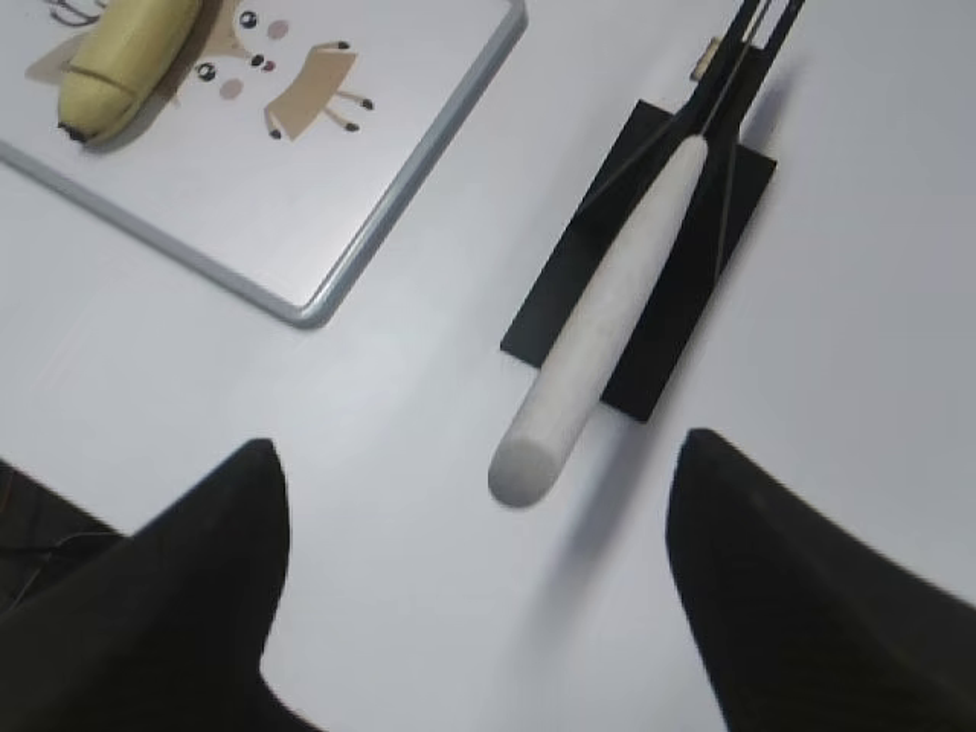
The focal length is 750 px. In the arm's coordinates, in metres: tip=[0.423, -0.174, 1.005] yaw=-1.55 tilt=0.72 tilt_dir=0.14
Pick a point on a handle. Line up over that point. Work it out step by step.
Handle: pixel (534, 450)
Going straight down, the gripper lands at: (527, 533)
Gap right in the picture ~ 0.007 m
Gap up in the picture ~ 0.018 m
Picture right, in the arm's axes = (cos(yaw), sin(yaw)) = (cos(-1.55), sin(-1.55)) = (0.021, -1.000)
Picture up, in the arm's axes = (-sin(yaw), cos(yaw)) = (1.000, 0.021)
Move = gap right * picture right + gap up * picture up = 0.007 * (0.021, -1.000) + 0.018 * (1.000, 0.021) = (0.018, -0.007) m
Goal = tip + move = (0.423, -0.174) + (0.018, -0.007) = (0.441, -0.181) m
Length of the move = sqrt(0.018**2 + (-0.007)**2) = 0.019 m
Lined up already (within 0.02 m)? 0.019 < 0.02, so yes
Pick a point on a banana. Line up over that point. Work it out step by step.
Banana: pixel (119, 61)
Going straight down, the gripper lands at: (527, 533)
Gap right in the picture ~ -0.187 m
Gap up in the picture ~ 0.222 m
Picture right, in the arm's axes = (cos(yaw), sin(yaw)) = (cos(-1.55), sin(-1.55)) = (0.021, -1.000)
Picture up, in the arm's axes = (-sin(yaw), cos(yaw)) = (1.000, 0.021)
Move = gap right * picture right + gap up * picture up = -0.187 * (0.021, -1.000) + 0.222 * (1.000, 0.021) = (0.218, 0.192) m
Goal = tip + move = (0.423, -0.174) + (0.218, 0.192) = (0.641, 0.018) m
Length of the move = sqrt(0.218**2 + 0.192**2) = 0.290 m
Lined up already (within 0.02 m)? 0.290 >= 0.02, so no
